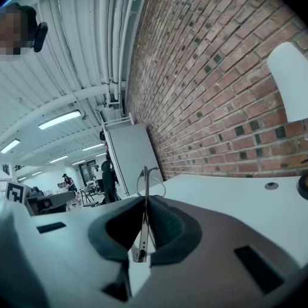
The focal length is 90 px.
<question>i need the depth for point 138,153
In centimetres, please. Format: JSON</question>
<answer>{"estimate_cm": 112.2}</answer>
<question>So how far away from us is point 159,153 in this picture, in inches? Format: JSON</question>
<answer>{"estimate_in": 47.7}</answer>
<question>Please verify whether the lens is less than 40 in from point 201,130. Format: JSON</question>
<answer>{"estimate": true}</answer>
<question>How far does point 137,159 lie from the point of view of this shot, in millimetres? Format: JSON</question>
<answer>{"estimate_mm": 1111}</answer>
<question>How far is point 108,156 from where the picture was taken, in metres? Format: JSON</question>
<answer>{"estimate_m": 1.505}</answer>
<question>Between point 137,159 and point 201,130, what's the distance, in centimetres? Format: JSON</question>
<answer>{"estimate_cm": 79.0}</answer>
